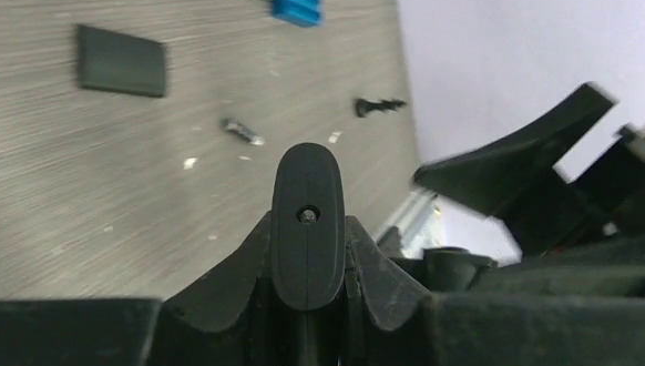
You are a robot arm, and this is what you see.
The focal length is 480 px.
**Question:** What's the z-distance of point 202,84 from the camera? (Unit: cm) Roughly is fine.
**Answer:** 37 centimeters

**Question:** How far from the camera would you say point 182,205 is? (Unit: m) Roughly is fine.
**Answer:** 0.35 meters

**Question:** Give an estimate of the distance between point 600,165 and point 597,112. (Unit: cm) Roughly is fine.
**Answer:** 3 centimeters

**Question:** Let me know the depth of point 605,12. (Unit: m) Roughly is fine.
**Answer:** 0.65 meters

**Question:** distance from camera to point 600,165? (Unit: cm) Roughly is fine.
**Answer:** 27 centimeters

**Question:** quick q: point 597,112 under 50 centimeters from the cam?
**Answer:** yes

